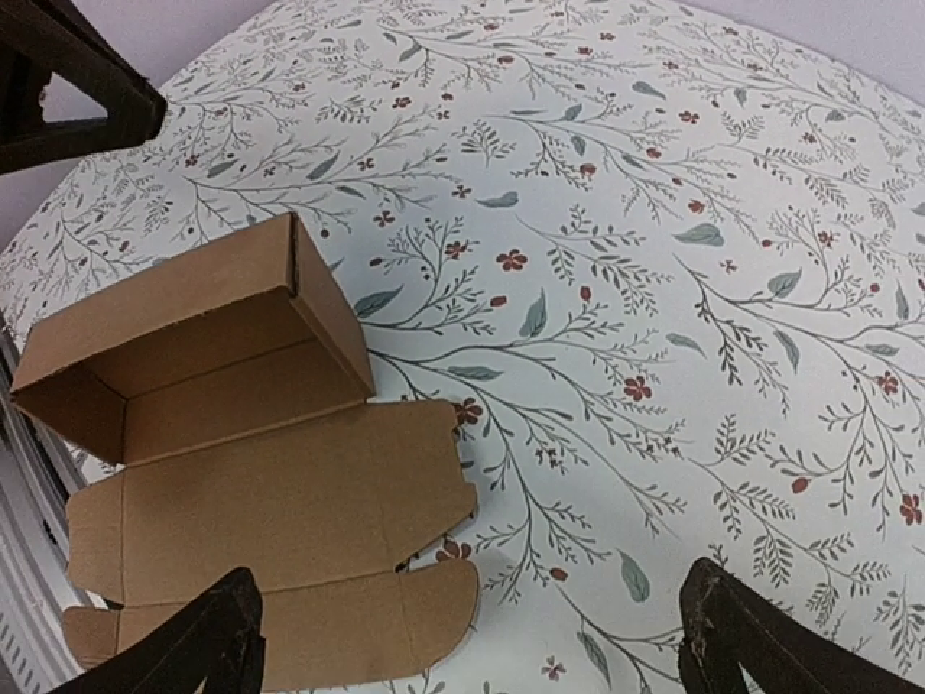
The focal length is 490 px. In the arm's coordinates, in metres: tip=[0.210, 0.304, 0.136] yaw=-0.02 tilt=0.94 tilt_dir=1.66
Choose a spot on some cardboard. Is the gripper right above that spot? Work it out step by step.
Cardboard: pixel (213, 372)
Spot straight below the gripper: (510, 593)
Gap right in the picture ≈ -0.172 m
Gap up in the picture ≈ 0.121 m
Picture right, in the arm's axes = (cos(yaw), sin(yaw)) = (cos(-0.02), sin(-0.02)) = (1.000, -0.020)
Picture up, in the arm's axes = (-sin(yaw), cos(yaw)) = (0.020, 1.000)
Move = gap right × picture right + gap up × picture up = -0.172 × (1.000, -0.020) + 0.121 × (0.020, 1.000) = (-0.170, 0.124) m
Goal = tip + move = (0.210, 0.304) + (-0.170, 0.124) = (0.040, 0.428) m
Length of the move = √((-0.170)² + 0.124²) = 0.210 m
Lined up (within 0.02 m)? 0.210 ≥ 0.02, so no
